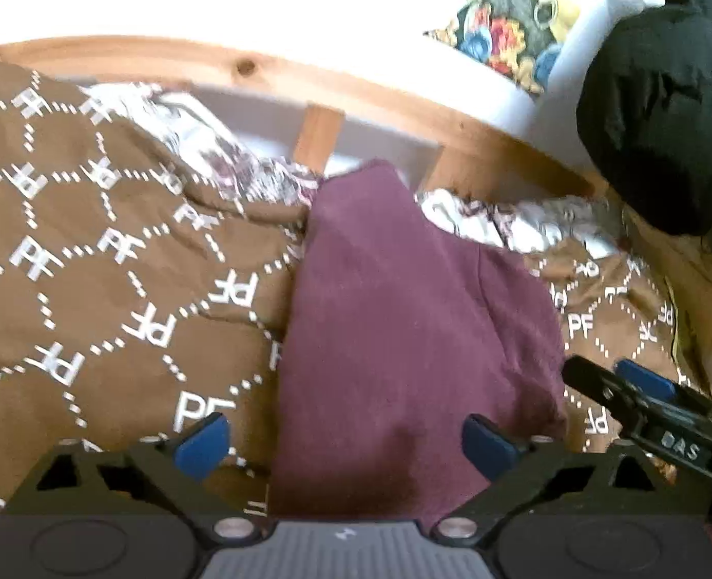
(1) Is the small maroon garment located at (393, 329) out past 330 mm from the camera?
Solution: No.
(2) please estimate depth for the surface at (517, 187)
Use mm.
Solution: About 547 mm.
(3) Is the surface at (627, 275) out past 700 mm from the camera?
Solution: No.
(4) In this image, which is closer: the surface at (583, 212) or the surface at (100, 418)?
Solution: The surface at (100, 418).
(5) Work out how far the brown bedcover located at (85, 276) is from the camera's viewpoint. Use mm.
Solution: About 220 mm.
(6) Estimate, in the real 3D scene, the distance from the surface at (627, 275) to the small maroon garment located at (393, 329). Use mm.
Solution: About 347 mm.
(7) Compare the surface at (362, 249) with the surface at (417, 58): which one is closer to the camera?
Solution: The surface at (362, 249).
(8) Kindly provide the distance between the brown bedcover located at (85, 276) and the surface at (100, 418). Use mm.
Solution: About 105 mm.
